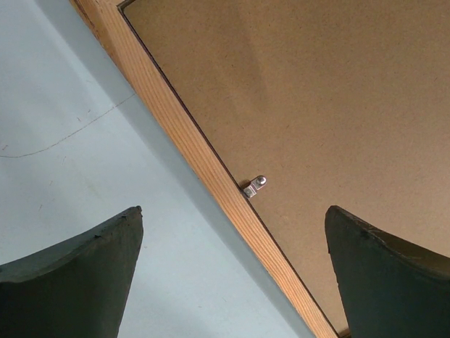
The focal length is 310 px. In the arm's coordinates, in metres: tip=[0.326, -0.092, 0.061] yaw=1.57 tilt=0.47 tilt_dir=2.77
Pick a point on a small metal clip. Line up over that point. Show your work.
Small metal clip: at (254, 186)
Where the gripper would land: (220, 175)
Error right in the image ≈ 0.023 m
Error up in the image ≈ -0.011 m
Image right, in the arm's axes = (cos(yaw), sin(yaw)) = (cos(1.57), sin(1.57)) = (0.001, 1.000)
Image up, in the arm's axes = (-sin(yaw), cos(yaw)) = (-1.000, 0.001)
Move = error right × image right + error up × image up = 0.023 × (0.001, 1.000) + (-0.011) × (-1.000, 0.001) = (0.011, 0.023) m
Target = tip + move = (0.326, -0.092) + (0.011, 0.023) = (0.337, -0.069) m
Length of the move = √(0.011² + 0.023²) = 0.025 m
Lined up before moving (within 0.02 m)? 0.025 ≥ 0.02, so no
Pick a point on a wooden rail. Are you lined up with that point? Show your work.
Wooden rail: at (167, 109)
Where the gripper would land: (220, 175)
Error right in the image ≈ -0.027 m
Error up in the image ≈ 0.042 m
Image right, in the arm's axes = (cos(yaw), sin(yaw)) = (cos(1.57), sin(1.57)) = (0.001, 1.000)
Image up, in the arm's axes = (-sin(yaw), cos(yaw)) = (-1.000, 0.001)
Move = error right × image right + error up × image up = -0.027 × (0.001, 1.000) + 0.042 × (-1.000, 0.001) = (-0.042, -0.027) m
Target = tip + move = (0.326, -0.092) + (-0.042, -0.027) = (0.284, -0.119) m
Length of the move = √((-0.042)² + (-0.027)²) = 0.050 m
Lined up (within 0.02 m)? 0.050 ≥ 0.02, so no
